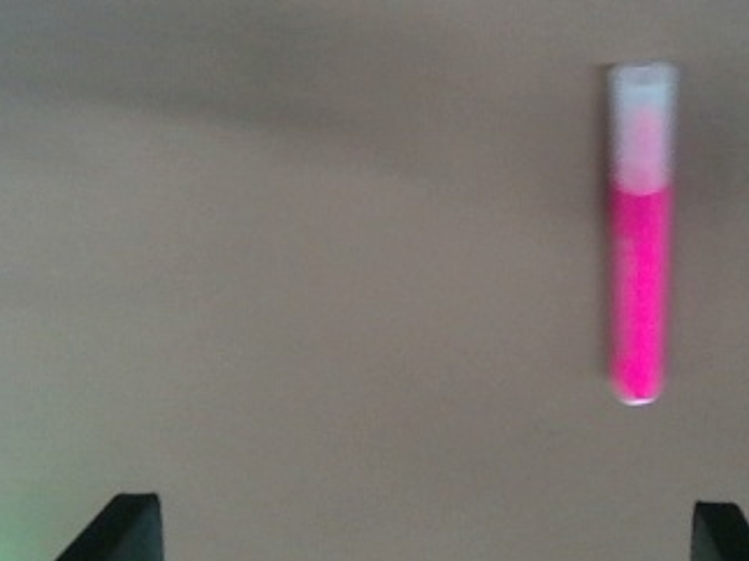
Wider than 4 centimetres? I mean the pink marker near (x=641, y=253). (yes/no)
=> no
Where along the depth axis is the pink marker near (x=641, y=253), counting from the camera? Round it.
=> 27 centimetres
